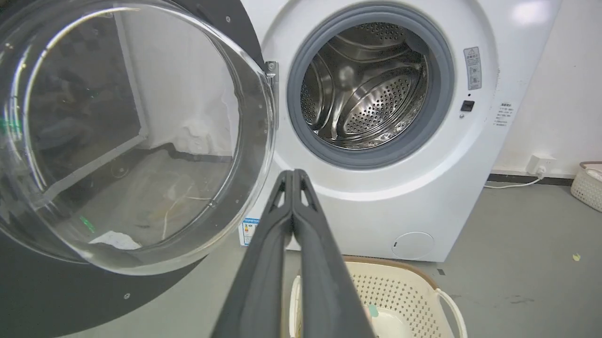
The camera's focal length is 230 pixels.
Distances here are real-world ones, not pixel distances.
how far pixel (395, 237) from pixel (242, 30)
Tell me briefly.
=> Around 59.7 cm, point to point.
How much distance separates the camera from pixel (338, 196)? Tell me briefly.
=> It's roughly 57.2 cm from the lens.
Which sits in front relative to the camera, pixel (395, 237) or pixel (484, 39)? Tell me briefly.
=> Pixel (484, 39) is closer.
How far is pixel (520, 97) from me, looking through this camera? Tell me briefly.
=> I'd estimate 42.2 cm.
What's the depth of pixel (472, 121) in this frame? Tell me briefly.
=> About 47.0 cm from the camera.
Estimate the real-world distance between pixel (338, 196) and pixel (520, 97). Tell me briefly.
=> Best guess: 42.0 cm.
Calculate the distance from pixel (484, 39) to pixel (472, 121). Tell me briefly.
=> It's about 15.9 cm.
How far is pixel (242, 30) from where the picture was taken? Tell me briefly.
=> That's 33.7 cm.
